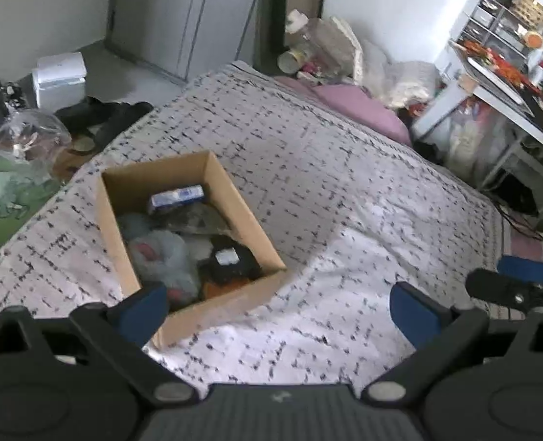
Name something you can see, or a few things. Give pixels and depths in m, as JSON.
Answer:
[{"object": "plastic bag", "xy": [160, 257], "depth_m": 0.393}, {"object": "cardboard box", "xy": [186, 315], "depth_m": 0.339}, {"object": "bed", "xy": [333, 176], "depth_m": 0.661}]

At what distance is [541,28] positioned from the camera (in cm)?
74.8

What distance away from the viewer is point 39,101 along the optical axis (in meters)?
1.089

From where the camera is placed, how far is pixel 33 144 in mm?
1009

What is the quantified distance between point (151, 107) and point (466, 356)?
56.28 inches

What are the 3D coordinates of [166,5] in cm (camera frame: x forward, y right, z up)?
(129.3, -44.9, 89.8)

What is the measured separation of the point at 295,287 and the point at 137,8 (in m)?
1.484

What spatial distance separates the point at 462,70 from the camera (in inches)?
26.86

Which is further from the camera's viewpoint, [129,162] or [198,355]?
[129,162]

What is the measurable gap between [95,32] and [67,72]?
1.389 ft

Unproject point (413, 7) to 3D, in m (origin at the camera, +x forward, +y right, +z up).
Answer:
(0.973, 0.461, 0.689)

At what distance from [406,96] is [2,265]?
969 mm

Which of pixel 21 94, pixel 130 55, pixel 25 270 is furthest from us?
pixel 130 55

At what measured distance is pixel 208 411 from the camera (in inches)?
2.21

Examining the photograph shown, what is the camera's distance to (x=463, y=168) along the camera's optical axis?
106.2 centimetres

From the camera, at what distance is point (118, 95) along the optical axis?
4.478 feet

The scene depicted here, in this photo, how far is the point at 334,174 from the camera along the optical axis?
2.179ft

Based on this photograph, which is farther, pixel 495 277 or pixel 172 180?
pixel 172 180
